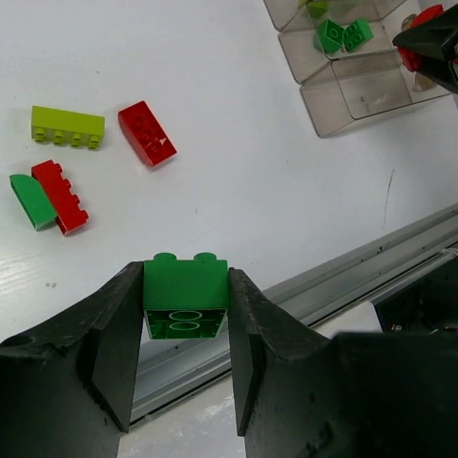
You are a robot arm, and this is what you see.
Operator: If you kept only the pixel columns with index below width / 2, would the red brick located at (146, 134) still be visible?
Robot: Yes
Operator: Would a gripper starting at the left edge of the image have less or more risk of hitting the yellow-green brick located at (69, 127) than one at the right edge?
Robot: More
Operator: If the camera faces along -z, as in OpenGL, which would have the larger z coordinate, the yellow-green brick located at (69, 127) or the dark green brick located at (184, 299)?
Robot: The dark green brick
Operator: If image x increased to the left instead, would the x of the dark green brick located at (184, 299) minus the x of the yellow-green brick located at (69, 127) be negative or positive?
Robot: Negative
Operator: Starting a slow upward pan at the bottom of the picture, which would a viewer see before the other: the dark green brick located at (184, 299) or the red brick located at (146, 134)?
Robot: The dark green brick
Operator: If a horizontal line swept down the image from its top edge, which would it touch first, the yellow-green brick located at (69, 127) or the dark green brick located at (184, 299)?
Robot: The yellow-green brick
